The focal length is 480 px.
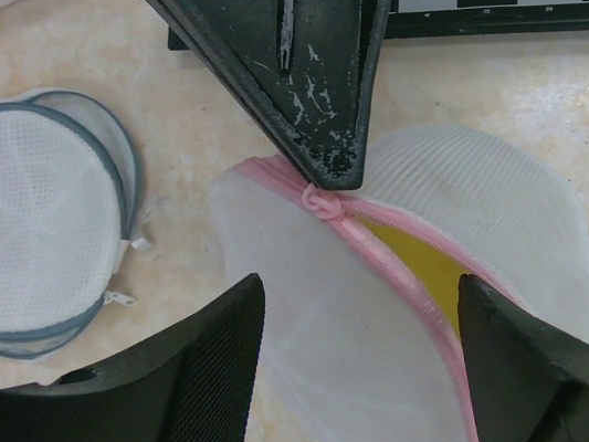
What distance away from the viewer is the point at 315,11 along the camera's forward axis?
0.12 meters

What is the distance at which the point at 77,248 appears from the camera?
0.35 metres

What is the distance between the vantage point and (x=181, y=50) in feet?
1.13

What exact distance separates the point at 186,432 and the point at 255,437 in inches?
10.51

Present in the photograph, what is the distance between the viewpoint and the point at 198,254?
1.150ft

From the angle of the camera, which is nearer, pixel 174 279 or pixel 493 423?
pixel 493 423

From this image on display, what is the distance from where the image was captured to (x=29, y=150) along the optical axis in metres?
0.36

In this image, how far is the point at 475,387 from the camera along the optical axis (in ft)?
0.39

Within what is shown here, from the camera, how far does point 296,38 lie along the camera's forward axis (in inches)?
4.56

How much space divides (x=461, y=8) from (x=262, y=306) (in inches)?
9.04

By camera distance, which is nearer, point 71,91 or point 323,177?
point 323,177

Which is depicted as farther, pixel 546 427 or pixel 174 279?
pixel 174 279

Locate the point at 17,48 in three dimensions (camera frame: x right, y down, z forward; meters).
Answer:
(-0.220, -0.139, 0.416)

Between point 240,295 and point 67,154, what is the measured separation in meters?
0.27

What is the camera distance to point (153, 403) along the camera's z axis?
0.238 feet

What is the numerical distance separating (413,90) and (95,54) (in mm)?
248

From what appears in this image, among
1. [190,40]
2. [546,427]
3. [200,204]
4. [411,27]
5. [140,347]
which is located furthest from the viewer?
[200,204]

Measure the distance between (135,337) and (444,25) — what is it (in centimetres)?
30.1

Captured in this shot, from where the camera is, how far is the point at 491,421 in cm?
10.6

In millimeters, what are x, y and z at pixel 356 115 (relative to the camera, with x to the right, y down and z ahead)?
(17, -28, 125)

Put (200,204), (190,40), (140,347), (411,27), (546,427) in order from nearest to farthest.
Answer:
(546,427) < (140,347) < (190,40) < (411,27) < (200,204)

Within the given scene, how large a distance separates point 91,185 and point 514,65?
0.29m

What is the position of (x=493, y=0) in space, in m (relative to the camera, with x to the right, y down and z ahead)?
(0.118, -0.132, 0.271)
